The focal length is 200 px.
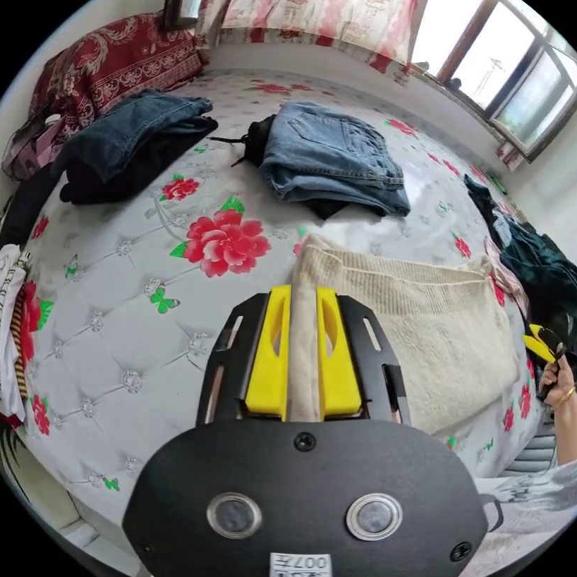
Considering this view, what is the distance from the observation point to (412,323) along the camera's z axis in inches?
11.45

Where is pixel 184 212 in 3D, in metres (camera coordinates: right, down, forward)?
(-0.208, -0.147, 0.350)

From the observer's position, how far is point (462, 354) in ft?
0.914

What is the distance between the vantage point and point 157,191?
1.197 feet

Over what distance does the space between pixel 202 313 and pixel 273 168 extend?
286 millimetres

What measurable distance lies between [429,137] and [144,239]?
1710 millimetres

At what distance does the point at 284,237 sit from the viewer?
355 mm

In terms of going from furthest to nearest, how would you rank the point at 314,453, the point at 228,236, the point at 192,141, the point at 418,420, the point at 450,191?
the point at 450,191
the point at 192,141
the point at 228,236
the point at 418,420
the point at 314,453

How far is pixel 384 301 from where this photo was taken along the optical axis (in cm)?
29.3

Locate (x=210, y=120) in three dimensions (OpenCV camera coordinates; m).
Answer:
(-0.251, -0.499, 0.449)

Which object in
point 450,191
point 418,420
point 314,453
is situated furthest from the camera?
point 450,191

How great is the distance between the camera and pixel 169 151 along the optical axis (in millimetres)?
362

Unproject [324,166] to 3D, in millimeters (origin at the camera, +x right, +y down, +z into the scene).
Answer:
(65, -234, 335)

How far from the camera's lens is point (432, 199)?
523 mm

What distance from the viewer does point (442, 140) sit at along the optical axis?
1.015 m

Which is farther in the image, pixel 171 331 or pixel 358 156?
pixel 358 156

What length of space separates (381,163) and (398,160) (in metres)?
0.358

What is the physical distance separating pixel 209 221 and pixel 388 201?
40.3 cm

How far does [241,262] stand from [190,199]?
0.193 metres

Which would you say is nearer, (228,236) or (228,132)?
(228,236)

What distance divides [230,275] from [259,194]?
195 millimetres

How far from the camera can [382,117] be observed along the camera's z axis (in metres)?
0.838
